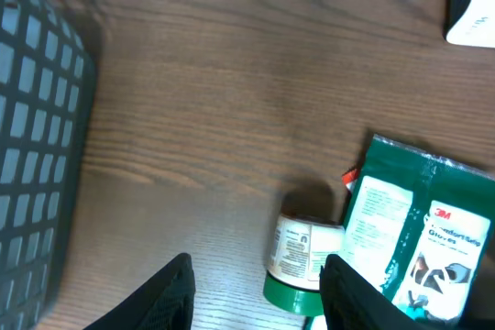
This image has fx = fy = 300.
Relative to the hand, does the green packet at (420, 221) fall on the left or right? -> Right.
Relative to the hand, does the grey slotted basket at (27, 70) fall on the left or right? -> Left.
How far ahead of the fingertips, along the approach axis, is the grey slotted basket at (27, 70)? Use cm. -> 16.7 centimeters.
Forward gap along the gripper's pointing direction between gripper tips and the green packet at (420, 221)? Use cm. -> 17.3 centimeters.
